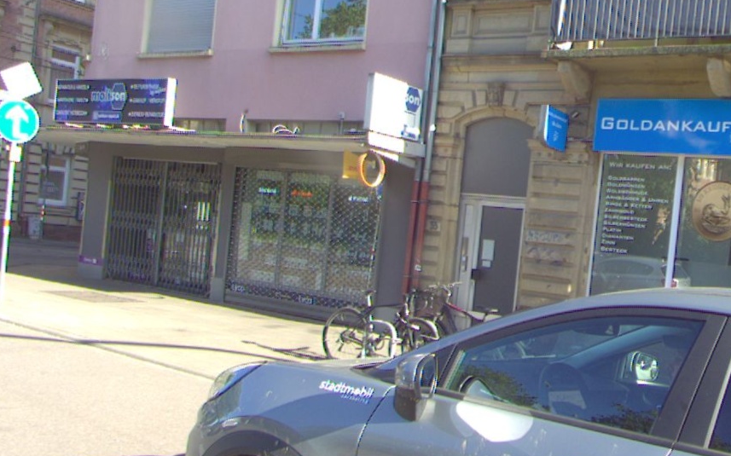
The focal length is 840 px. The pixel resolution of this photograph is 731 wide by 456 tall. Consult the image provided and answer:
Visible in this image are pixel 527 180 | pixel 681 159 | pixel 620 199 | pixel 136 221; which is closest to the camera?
pixel 681 159

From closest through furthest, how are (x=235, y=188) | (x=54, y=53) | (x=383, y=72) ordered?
(x=383, y=72) < (x=235, y=188) < (x=54, y=53)

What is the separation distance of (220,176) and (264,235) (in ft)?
6.03

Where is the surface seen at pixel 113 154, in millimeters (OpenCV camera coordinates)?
(-5165, -1462, 19250)

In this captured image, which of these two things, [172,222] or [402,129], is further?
[172,222]

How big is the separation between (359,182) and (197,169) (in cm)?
438

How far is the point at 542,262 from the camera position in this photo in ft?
39.3

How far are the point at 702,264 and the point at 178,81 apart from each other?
10839mm

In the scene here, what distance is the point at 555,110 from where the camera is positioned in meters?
11.8

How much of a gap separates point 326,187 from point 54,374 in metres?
7.00

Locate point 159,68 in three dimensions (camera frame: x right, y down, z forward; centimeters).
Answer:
(-401, -307, 1837)

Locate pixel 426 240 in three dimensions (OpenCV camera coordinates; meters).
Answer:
(0.99, 0.19, 13.39)

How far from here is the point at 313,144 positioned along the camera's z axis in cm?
1370

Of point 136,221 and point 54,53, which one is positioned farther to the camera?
point 54,53

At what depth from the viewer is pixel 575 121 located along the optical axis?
11.8m

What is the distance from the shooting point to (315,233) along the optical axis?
1512cm

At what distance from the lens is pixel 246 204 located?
16.4m

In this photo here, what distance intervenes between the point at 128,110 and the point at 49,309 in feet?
14.8

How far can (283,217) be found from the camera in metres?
15.6

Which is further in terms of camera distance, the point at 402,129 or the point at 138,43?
the point at 138,43

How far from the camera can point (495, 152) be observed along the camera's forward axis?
42.5 feet

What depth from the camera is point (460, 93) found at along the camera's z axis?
13.1 metres

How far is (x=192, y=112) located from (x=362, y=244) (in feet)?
17.2
